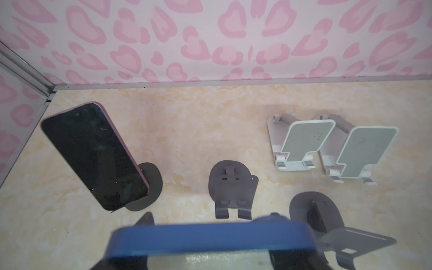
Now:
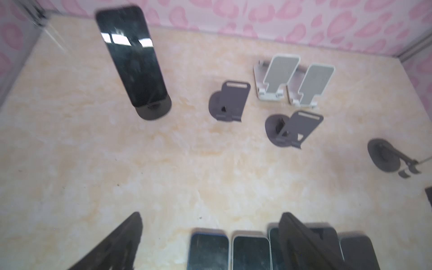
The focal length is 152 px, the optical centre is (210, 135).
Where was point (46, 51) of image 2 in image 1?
hidden
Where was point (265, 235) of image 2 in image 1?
out of view
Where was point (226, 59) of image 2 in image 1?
[231, 116]
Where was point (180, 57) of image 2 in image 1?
[176, 120]
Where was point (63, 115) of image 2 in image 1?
[45, 208]
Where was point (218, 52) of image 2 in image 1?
[222, 107]
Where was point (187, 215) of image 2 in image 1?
out of view
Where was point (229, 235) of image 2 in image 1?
out of view
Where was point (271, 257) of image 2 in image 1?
out of view
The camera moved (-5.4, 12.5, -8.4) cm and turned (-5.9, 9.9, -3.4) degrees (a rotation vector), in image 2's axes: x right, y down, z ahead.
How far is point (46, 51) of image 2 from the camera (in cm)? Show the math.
Match in image 1: hidden, so can't triangulate
Estimated depth ≈ 37.7 cm
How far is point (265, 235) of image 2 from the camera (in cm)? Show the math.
Match in image 1: out of view, so can't triangulate
Estimated depth ≈ 29.6 cm
